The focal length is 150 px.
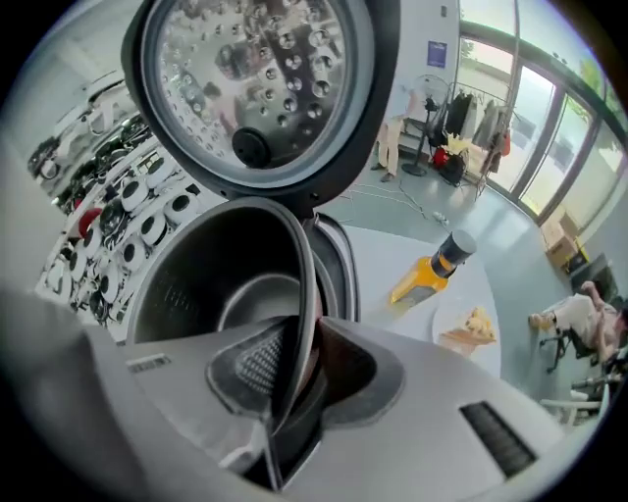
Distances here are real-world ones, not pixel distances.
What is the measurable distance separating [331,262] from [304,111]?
0.472ft

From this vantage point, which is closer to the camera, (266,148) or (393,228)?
(266,148)

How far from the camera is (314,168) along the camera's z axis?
0.130 metres

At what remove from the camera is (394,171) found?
5.714 feet

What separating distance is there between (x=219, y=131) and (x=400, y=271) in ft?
1.346

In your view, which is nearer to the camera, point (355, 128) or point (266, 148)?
point (355, 128)

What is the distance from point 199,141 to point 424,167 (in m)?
3.018

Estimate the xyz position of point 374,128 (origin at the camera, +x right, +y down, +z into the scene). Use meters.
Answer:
(0.042, -0.080, 0.081)

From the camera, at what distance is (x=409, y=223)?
136.0 centimetres

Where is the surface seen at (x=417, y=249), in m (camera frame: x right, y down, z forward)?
(0.274, 0.009, 0.340)

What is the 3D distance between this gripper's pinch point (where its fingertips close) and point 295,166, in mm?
137

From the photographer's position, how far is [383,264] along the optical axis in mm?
334

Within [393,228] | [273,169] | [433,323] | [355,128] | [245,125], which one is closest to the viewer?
[355,128]

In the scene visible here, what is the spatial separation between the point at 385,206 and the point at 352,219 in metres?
0.436

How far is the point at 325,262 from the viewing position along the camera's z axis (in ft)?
0.525

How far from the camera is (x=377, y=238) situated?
37.9 cm

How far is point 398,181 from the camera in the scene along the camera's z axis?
1797mm

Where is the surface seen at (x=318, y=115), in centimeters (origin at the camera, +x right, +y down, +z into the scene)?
(0.5, -10.4, 9.5)

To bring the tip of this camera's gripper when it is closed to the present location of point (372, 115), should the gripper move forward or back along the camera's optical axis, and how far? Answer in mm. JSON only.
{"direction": "back", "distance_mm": 32}

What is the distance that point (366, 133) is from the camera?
0.087 metres

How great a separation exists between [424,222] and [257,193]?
5.625ft

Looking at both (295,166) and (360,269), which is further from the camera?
(360,269)

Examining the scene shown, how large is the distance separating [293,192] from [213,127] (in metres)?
0.122

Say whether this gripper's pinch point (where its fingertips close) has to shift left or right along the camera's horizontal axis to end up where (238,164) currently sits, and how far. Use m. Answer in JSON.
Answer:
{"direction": "left", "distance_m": 0.083}

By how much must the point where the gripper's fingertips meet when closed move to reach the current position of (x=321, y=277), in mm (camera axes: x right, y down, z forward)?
(15, -24, 27)

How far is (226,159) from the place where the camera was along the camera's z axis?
0.153m

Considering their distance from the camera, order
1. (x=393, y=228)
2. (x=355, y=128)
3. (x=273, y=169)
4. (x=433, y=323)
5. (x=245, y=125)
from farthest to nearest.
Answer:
(x=393, y=228) > (x=433, y=323) > (x=273, y=169) > (x=245, y=125) > (x=355, y=128)
